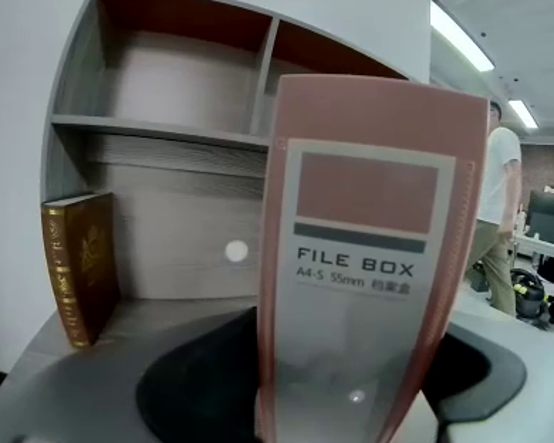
### Estimate, in the real 3D scene, the distance from point 438,54 to point 188,259. (Unit: m) Return JSON.
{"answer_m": 3.399}

### Give an estimate of the distance between point 267,104 and point 139,178. (Unit: m) Return JSON.
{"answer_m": 0.293}

### Tell which is farther away: point 267,104 or point 432,347. Return JSON.
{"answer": "point 267,104"}

